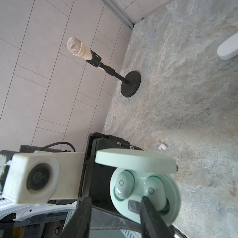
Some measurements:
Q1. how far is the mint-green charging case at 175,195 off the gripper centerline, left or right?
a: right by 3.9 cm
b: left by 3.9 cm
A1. a

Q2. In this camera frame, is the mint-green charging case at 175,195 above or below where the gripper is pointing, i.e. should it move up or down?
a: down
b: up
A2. b

